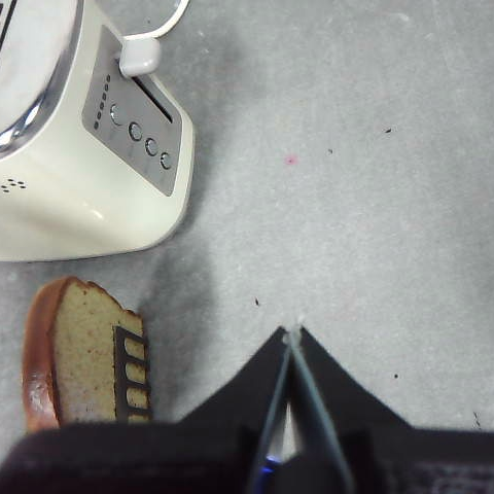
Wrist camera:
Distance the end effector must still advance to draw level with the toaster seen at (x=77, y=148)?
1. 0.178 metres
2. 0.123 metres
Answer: 1
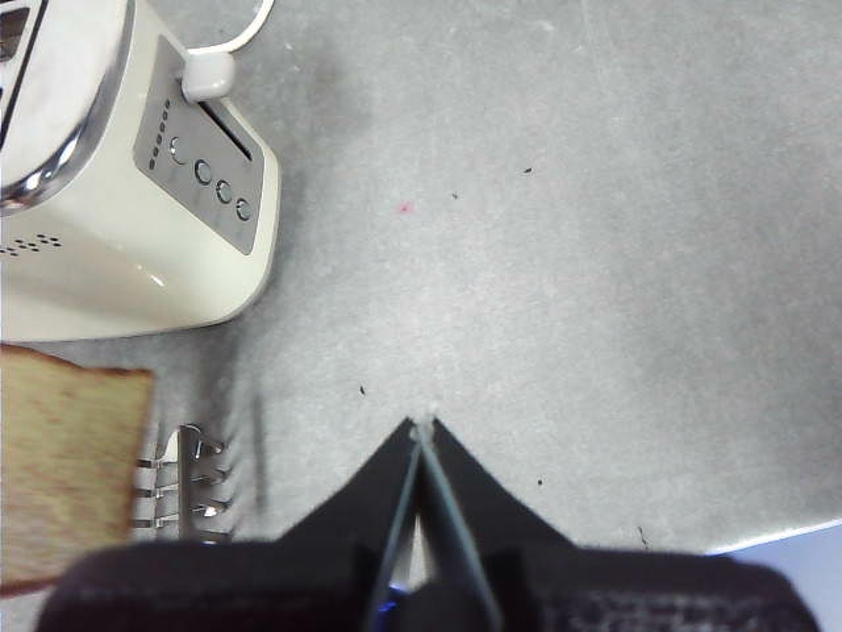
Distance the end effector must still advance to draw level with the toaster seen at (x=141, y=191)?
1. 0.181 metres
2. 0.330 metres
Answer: 1
